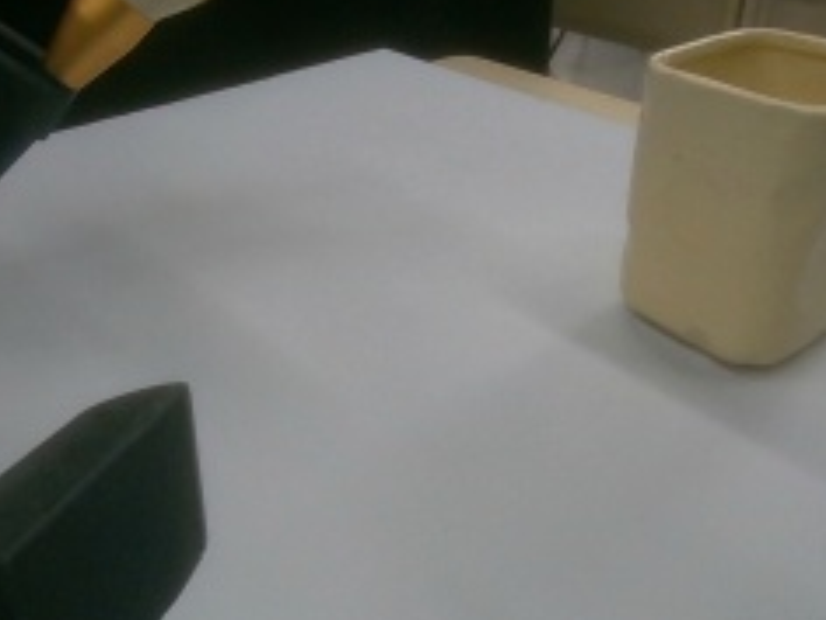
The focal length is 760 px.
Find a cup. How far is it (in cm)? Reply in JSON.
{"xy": [771, 190], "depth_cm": 25.7}
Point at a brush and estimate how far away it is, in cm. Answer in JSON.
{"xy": [96, 12], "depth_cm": 29.6}
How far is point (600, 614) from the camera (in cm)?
22.1
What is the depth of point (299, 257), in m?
0.391
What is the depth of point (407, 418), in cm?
29.1
